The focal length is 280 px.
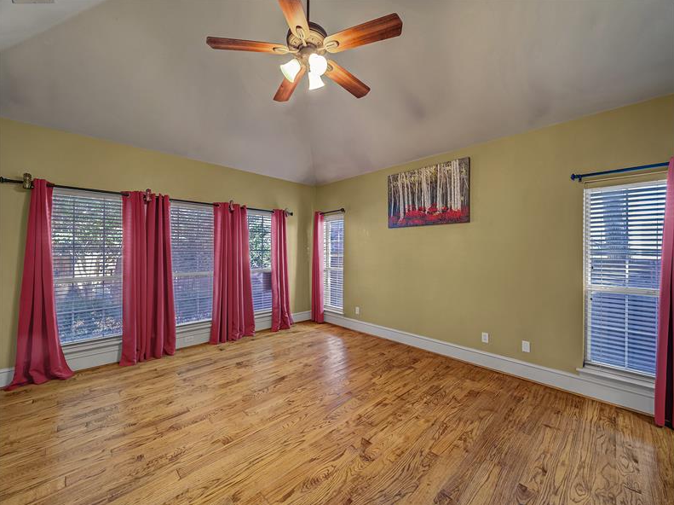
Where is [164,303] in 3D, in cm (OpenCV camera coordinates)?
(-223, 66, 358)

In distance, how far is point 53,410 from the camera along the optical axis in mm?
2343

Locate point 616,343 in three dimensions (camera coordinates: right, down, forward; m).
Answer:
(2.53, 0.82, 2.51)

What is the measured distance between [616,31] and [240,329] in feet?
16.6

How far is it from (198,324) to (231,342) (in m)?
0.53

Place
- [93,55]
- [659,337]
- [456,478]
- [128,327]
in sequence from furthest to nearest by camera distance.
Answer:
1. [128,327]
2. [93,55]
3. [659,337]
4. [456,478]

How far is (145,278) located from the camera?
341cm

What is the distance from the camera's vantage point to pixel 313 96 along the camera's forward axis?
3.49m

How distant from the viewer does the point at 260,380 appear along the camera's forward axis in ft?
9.46

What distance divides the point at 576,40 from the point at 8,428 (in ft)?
17.3

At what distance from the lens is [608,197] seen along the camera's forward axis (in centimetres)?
255

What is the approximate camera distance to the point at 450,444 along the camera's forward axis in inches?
76.8

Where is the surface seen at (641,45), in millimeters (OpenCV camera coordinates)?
(2268, -1541, 2069)

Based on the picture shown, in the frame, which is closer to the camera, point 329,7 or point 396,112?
point 329,7

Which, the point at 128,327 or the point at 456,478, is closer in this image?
the point at 456,478

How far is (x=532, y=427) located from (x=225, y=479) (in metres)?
2.21

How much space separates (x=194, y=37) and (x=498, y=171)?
3.43 meters

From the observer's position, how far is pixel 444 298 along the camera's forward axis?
3.62m

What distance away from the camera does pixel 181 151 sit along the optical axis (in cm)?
378

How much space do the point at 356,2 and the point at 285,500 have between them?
3569mm

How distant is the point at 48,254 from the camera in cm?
286

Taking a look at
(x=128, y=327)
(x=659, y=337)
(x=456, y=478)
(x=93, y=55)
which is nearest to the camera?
(x=456, y=478)

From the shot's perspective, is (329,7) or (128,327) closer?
(329,7)
